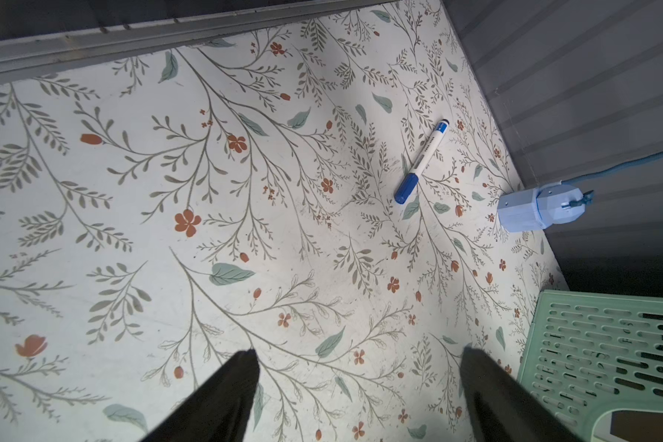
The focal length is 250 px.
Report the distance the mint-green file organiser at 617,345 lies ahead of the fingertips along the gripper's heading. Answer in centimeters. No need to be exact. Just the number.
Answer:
15
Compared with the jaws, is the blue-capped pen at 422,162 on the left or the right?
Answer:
right
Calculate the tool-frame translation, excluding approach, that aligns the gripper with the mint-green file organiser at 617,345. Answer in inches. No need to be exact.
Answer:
right: 13, down: 7
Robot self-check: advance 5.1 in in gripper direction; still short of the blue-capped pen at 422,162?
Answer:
Yep.
